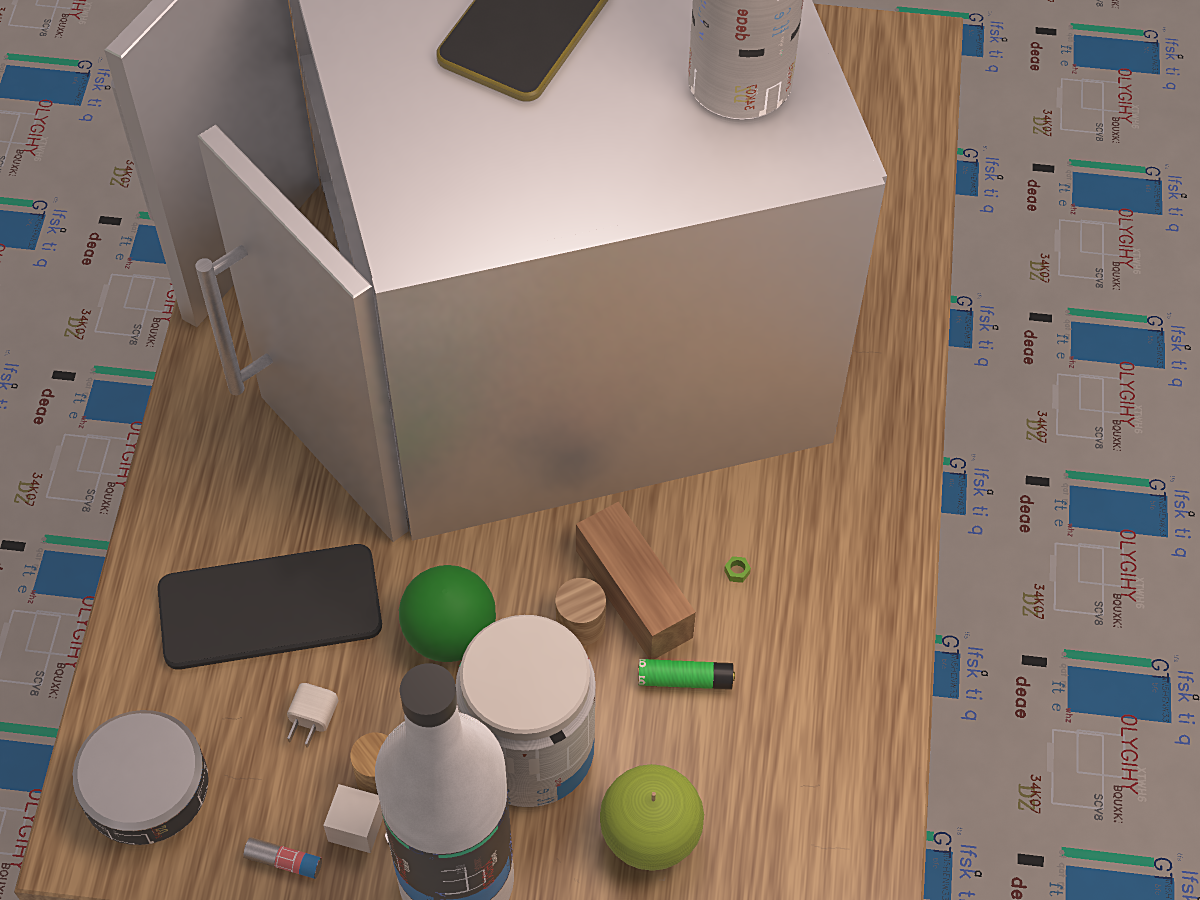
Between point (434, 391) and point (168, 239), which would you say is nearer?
point (434, 391)

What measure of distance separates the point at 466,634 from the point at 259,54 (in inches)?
17.22

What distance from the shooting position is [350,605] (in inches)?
58.22

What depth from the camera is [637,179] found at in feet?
4.242

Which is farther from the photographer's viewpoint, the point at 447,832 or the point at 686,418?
the point at 686,418

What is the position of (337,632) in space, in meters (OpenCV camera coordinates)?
(-0.183, 0.127, 1.468)

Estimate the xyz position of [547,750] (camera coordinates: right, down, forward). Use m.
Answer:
(-0.033, 0.189, 1.328)

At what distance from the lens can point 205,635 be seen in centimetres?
146.6

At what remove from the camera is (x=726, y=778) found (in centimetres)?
142.4

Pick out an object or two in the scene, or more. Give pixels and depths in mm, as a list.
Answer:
- battery (686, 674): 1444 mm
- block (635, 581): 1454 mm

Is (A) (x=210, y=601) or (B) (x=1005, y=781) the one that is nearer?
(A) (x=210, y=601)

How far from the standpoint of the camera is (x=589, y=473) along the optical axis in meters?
1.500

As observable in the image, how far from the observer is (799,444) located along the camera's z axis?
5.076ft

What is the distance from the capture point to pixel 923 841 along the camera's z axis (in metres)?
1.402

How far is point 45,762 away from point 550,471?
1051 millimetres

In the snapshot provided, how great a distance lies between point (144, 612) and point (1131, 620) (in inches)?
51.41

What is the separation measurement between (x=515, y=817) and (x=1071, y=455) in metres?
1.287

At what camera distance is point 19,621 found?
239.0 cm
